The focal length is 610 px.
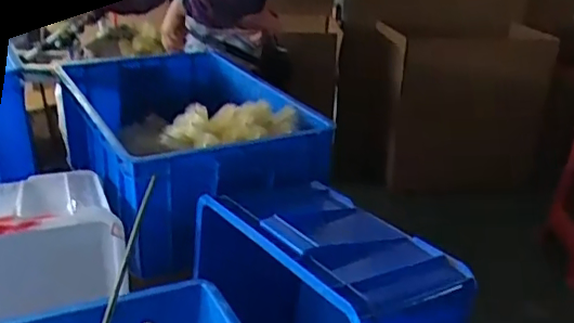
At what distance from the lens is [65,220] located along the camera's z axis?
89.6 cm

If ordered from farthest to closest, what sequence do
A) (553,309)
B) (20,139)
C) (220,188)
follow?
(553,309) > (20,139) > (220,188)

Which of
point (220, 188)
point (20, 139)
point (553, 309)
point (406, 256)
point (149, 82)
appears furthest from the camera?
point (553, 309)

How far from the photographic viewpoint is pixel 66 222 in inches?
35.12

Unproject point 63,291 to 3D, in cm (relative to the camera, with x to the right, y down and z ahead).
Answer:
(-32.5, 18.8, 88.3)

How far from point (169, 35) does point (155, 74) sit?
0.187 m

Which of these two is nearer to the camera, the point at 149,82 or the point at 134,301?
the point at 134,301

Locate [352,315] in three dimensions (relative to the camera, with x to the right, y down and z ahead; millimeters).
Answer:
(78, 183, 720)

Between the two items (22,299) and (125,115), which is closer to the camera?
(22,299)

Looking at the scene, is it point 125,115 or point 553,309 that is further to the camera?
point 553,309

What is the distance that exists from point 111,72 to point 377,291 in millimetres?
824

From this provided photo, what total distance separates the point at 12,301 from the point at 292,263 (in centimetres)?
40.9

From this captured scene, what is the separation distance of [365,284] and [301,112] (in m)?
0.427

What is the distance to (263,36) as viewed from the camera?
1514mm

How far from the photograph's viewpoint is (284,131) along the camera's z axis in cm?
109.1

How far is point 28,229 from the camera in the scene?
87.4 centimetres

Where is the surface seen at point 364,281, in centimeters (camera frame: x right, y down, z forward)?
(10.1, 15.6, 79.1)

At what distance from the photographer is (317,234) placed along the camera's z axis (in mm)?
874

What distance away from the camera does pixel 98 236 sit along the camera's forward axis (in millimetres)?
914

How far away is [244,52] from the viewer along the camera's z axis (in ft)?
5.093

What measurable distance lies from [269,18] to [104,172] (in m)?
0.634

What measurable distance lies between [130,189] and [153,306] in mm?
202

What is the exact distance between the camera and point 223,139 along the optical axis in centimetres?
111.2
